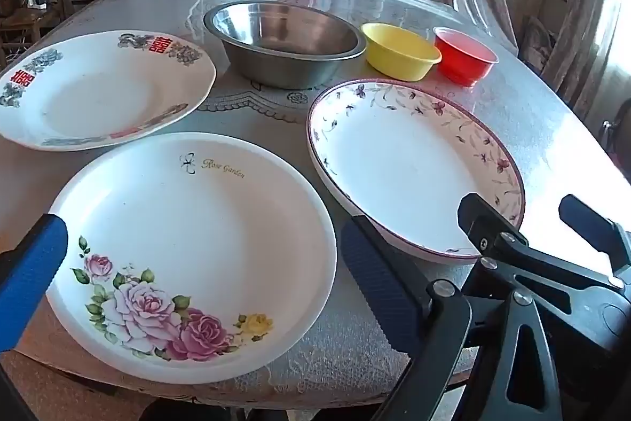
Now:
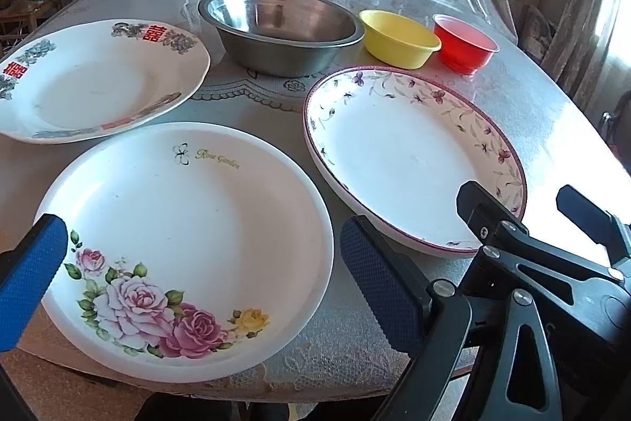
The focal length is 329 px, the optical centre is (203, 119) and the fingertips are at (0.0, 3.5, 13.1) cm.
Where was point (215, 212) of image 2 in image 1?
[220, 220]
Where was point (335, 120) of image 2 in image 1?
[337, 131]
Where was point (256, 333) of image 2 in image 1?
[261, 336]
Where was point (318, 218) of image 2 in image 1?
[322, 226]
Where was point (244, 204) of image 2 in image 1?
[248, 212]
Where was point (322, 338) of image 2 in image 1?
[325, 342]
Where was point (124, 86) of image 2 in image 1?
[130, 96]
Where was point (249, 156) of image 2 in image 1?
[254, 166]
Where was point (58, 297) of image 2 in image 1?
[67, 301]
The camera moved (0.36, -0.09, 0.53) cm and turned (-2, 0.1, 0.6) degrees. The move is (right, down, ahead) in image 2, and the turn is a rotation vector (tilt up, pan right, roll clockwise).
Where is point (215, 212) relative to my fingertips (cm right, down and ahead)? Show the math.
Same point in image 1: (220, 220)
Lens distortion: small
Corrected for the turn = (220, 220) rotated by (2, -0.1, -0.6) degrees = (220, 207)
Disparity in x = 220 - 215 = 5 px, too small to triangulate
Estimated depth: about 18.4 cm
Right of the camera: about 0.7 cm
Down from the camera: about 5.4 cm
From the fingertips = (right, down, depth) - fingertips = (0.7, 5.4, 18.4) - (0.0, 3.5, 13.1) = (0.7, 1.9, 5.3) cm
Between the fingers? no
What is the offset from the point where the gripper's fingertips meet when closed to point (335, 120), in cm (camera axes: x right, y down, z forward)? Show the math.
Same point in image 1: (337, 131)
Lens distortion: small
Corrected for the turn = (337, 131) rotated by (2, -0.1, -0.6) degrees = (336, 118)
Disparity in y = 118 - 120 = -2 px, too small to triangulate
Estimated depth: about 25.0 cm
Right of the camera: about 10.7 cm
Down from the camera: about 0.1 cm
From the fingertips = (right, down, depth) - fingertips = (10.7, 0.1, 25.0) - (0.0, 3.5, 13.1) = (10.7, -3.4, 11.9) cm
Between the fingers? no
